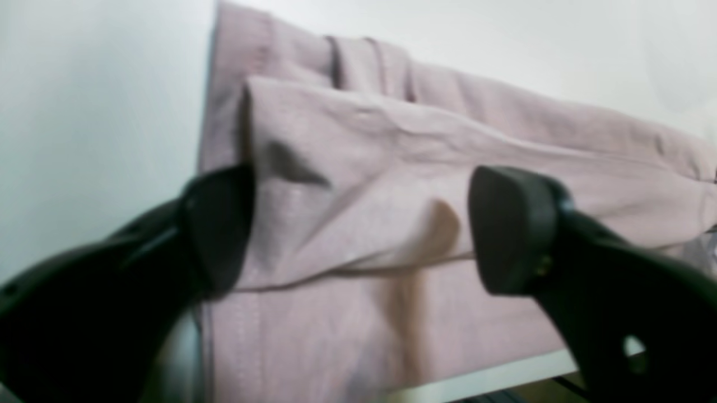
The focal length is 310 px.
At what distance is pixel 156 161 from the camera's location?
0.101 m

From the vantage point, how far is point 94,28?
0.301 ft

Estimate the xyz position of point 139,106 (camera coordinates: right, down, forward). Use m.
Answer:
(-0.073, -0.032, 0.098)

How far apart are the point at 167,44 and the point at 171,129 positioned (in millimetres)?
28

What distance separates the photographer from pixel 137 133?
0.099 metres

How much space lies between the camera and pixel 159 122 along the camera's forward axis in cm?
10.1

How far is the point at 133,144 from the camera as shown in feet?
0.323

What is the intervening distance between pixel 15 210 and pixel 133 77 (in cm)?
5.3

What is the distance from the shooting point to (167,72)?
0.100 metres

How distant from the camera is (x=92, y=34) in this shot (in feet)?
0.300

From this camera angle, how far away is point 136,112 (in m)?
0.098

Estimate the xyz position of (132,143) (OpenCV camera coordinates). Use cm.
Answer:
(-7.6, -2.0, 9.8)

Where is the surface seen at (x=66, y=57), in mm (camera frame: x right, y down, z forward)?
(-89, -44, 89)

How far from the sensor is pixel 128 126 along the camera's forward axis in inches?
3.84
